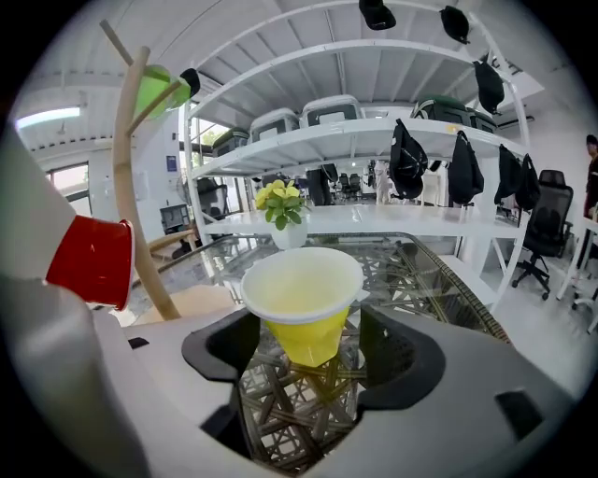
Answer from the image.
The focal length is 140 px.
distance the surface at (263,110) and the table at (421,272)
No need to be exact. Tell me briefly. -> Looks like 129 centimeters.
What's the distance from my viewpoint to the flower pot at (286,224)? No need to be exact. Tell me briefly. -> Roughly 28 centimeters from the viewpoint.
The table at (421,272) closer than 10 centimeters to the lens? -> No
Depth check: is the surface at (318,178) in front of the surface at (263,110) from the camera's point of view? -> No
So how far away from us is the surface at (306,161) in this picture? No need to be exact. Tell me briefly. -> Roughly 105 centimeters.
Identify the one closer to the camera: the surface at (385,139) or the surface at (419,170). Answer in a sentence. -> The surface at (419,170) is the nearer one.
